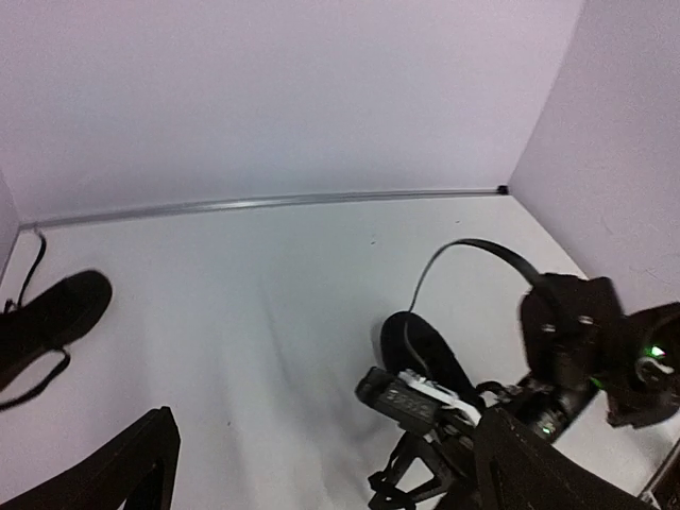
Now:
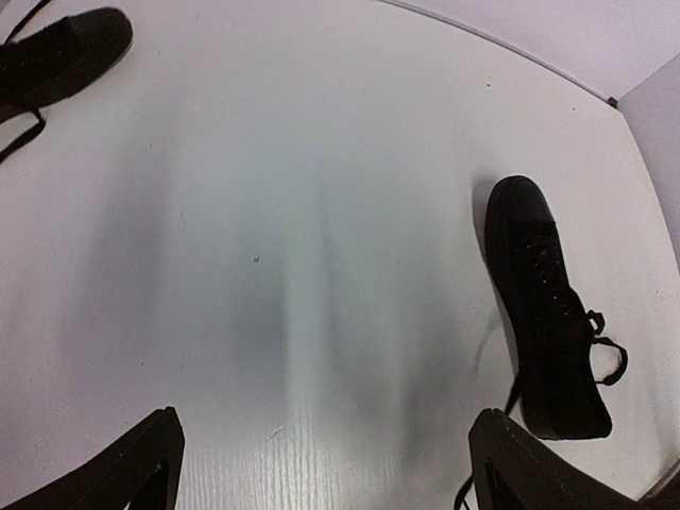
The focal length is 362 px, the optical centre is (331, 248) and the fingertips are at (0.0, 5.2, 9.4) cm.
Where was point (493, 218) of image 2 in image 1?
[385, 348]
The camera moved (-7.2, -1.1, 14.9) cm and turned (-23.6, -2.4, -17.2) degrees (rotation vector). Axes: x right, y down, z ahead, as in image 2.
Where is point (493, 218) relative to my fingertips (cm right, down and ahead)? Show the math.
Match in image 1: (385, 348)
Lens distortion: too large to triangulate
Estimated depth ≈ 29.9 cm
Right of the camera ≈ 14.4 cm
Down from the camera ≈ -2.7 cm
Offset = (right, down, depth) - fingertips = (14.4, -2.7, 29.9) - (0.0, 5.2, 9.4) = (14.4, -7.9, 20.5) cm
Would closing now pinch that exact spot? no
